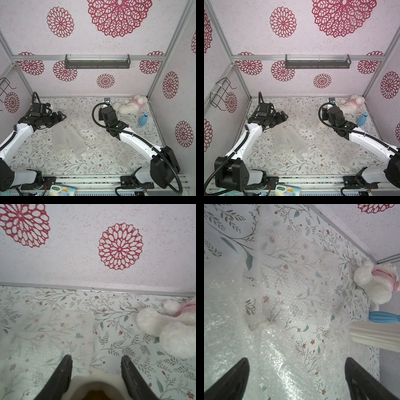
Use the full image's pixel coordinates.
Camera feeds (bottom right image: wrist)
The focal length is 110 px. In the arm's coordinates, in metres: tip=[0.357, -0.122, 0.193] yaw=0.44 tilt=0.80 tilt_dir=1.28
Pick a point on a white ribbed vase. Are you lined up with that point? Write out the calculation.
White ribbed vase: at (387, 338)
Where the gripper would land if lowered vertically: (259, 336)
Gap right in the picture ~ 0.267 m
Gap up in the picture ~ -0.016 m
Picture right, in the arm's axes = (cos(yaw), sin(yaw)) = (cos(0.44), sin(0.44)) = (0.905, 0.426)
Picture up, in the arm's axes = (-sin(yaw), cos(yaw)) = (-0.426, 0.905)
Move = gap right * picture right + gap up * picture up = 0.267 * (0.905, 0.426) + (-0.016) * (-0.426, 0.905) = (0.248, 0.099) m
Goal = tip + move = (0.357, -0.122) + (0.248, 0.099) = (0.605, -0.023) m
Distance to move = sqrt(0.248**2 + 0.099**2) = 0.267 m
Lined up (within 0.02 m)? 0.267 >= 0.02, so no
